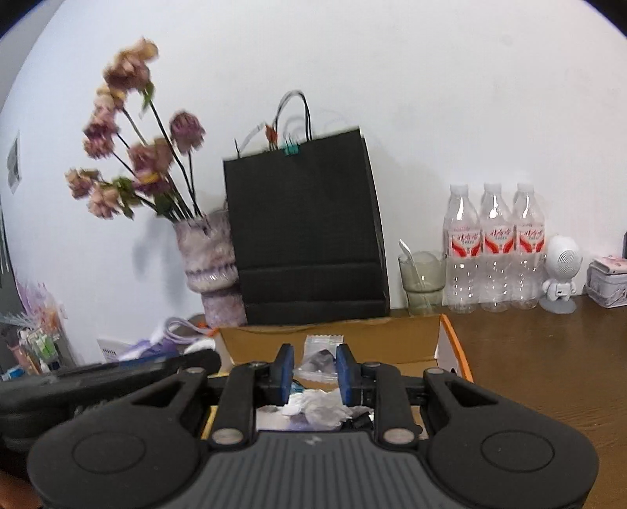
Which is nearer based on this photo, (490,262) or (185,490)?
(185,490)

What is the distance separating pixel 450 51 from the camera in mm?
358

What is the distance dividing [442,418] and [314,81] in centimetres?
57.0

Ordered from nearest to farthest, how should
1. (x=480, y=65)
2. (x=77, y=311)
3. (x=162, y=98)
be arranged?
(x=480, y=65), (x=162, y=98), (x=77, y=311)

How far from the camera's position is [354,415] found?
0.769ft

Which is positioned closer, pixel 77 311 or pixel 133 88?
pixel 133 88

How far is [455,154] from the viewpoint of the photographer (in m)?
0.433

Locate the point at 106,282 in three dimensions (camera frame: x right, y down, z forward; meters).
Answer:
(-0.765, 0.004, 0.874)

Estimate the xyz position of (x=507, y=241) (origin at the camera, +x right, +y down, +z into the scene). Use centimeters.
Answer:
(32.0, -6.7, 40.3)

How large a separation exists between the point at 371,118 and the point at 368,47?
15.1 cm

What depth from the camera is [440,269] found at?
462mm

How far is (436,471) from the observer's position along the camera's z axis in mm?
43

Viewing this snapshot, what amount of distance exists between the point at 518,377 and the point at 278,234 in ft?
1.362

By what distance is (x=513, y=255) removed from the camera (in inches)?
16.07

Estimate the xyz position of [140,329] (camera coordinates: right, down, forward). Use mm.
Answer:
(-606, 168, 882)

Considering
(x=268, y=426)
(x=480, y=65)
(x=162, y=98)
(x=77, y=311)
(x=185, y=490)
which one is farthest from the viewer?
(x=77, y=311)

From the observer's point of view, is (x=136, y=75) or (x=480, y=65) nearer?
(x=136, y=75)

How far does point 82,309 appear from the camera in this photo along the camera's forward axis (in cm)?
102.0

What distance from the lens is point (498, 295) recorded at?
1.473 feet

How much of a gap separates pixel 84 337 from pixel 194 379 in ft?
5.059

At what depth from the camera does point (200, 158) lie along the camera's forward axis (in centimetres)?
58.2

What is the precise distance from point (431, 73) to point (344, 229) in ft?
1.102

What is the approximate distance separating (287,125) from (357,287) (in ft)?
1.108
